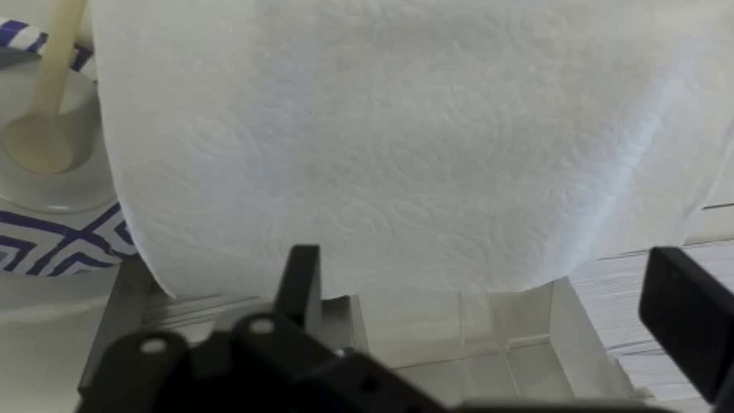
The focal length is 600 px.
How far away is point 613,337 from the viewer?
0.362m

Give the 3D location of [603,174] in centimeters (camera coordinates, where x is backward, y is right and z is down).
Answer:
(-27.6, 10.8, -1.4)

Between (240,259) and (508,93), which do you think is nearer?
(508,93)

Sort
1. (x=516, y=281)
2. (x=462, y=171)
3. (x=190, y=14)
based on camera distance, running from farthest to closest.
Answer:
1. (x=516, y=281)
2. (x=462, y=171)
3. (x=190, y=14)

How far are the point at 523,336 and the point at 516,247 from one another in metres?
0.198

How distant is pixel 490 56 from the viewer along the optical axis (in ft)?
0.778

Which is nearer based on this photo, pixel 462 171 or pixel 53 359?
pixel 462 171

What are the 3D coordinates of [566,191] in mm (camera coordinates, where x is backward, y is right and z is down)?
(-278, 92, -7)

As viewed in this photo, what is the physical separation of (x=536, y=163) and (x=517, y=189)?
15mm

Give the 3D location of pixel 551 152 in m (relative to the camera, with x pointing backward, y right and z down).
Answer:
(-0.266, 0.081, -0.024)

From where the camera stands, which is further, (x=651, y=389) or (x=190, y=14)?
(x=651, y=389)

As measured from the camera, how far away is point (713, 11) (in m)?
0.237

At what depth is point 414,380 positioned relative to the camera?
477 mm

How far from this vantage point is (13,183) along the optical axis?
34.5 cm

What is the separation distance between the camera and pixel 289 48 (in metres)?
0.227

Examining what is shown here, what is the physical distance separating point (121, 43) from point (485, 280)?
0.198 m

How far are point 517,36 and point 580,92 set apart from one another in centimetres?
3.9

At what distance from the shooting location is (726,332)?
125 mm

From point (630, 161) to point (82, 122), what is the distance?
27.9 cm

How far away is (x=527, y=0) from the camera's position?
0.226 metres

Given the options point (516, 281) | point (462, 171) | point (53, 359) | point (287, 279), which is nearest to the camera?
point (287, 279)

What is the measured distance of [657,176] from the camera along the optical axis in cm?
28.7

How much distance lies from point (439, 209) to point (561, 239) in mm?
66
